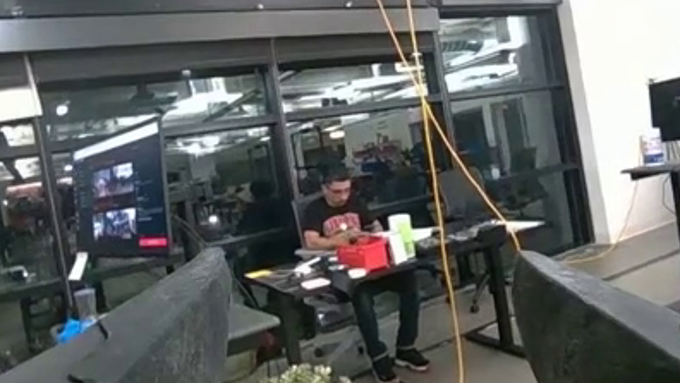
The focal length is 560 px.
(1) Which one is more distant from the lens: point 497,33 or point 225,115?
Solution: Point 497,33.
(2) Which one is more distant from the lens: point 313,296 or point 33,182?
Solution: Point 33,182.
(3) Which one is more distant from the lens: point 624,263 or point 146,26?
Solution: Point 624,263.
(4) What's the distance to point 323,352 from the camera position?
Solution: ~3.58 meters.
